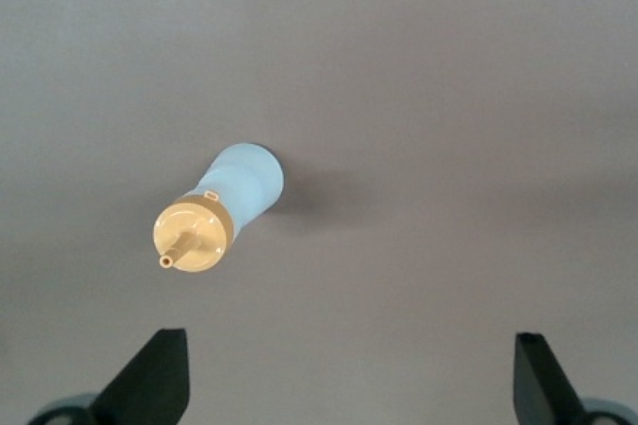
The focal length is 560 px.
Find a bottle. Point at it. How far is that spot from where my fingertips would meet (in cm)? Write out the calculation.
Where the fingertips would meet: at (356, 345), depth ≈ 16.4 cm
Bottle: at (239, 186), depth ≈ 45.4 cm
Ahead = object depth - fingertip depth = 45.4 - 16.4 = 29.0 cm
Right of the fingertips ≈ -11.4 cm
Down from the fingertips ≈ -2.4 cm
Straight-line distance = √(ahead² + right² + down²) = √(29.0² + (-11.4)² + (-2.4)²) = 31.3 cm
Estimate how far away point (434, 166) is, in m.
0.547
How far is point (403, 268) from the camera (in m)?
0.571
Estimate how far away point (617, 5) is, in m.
0.511
